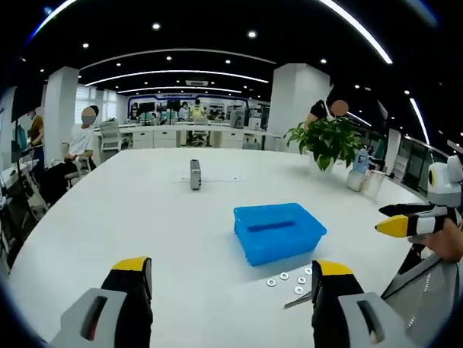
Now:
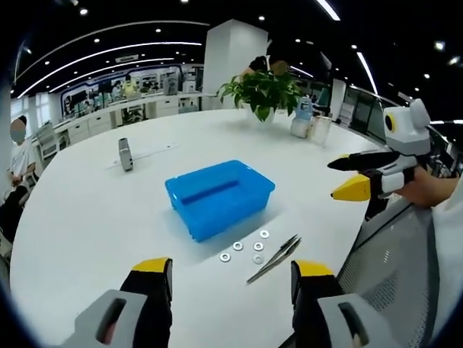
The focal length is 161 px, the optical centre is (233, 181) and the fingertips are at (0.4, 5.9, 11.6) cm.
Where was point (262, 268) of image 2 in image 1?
[300, 297]
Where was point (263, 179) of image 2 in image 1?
[317, 224]
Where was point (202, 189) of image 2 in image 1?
[263, 223]
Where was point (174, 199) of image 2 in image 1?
[236, 225]
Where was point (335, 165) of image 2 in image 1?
[384, 210]
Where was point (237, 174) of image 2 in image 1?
[295, 216]
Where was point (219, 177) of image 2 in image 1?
[279, 215]
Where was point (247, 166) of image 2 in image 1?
[305, 210]
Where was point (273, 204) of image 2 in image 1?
[321, 247]
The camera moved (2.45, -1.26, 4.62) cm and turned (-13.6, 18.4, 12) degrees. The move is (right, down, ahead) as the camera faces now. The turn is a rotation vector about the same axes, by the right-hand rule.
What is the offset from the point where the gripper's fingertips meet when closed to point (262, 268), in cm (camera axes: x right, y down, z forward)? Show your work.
Match in image 1: (300, 297)
Lens distortion: too large to triangulate
Estimated depth ~ 20.5 cm
Right of the camera ~ 4.2 cm
Down from the camera ~ 12.5 cm
Offset = (right, down, depth) - fingertips = (4.2, 12.5, 20.5) - (0.4, 5.9, 11.6) = (3.8, 6.6, 8.9) cm
Between the fingers? no
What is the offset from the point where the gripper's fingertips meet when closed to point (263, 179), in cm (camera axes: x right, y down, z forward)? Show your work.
Match in image 1: (317, 224)
Lens distortion: too large to triangulate
Estimated depth ~ 30.5 cm
Right of the camera = (x - centre x) * depth / focal length = (263 - 233) * 30.5 / 161 = 5.7 cm
Down from the camera = (y - centre y) * depth / focal length = (179 - 181) * 30.5 / 161 = -0.4 cm
Offset = (right, down, depth) - fingertips = (5.7, -0.4, 30.5) - (0.4, 5.9, 11.6) = (5.3, -6.3, 18.9) cm
Between the fingers? no
